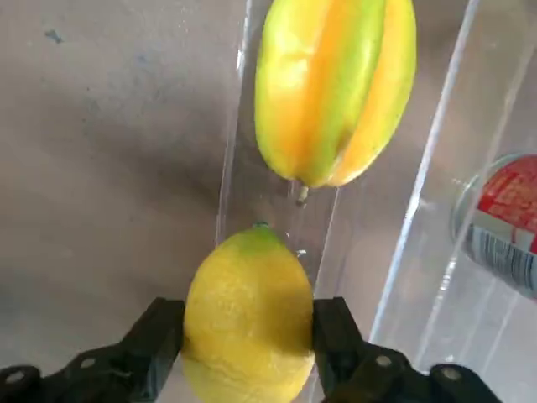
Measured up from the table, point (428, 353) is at 0.0 inches.
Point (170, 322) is 3.5 inches above the table.
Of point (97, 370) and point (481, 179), point (481, 179) is lower.
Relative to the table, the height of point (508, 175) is 3.5 inches.
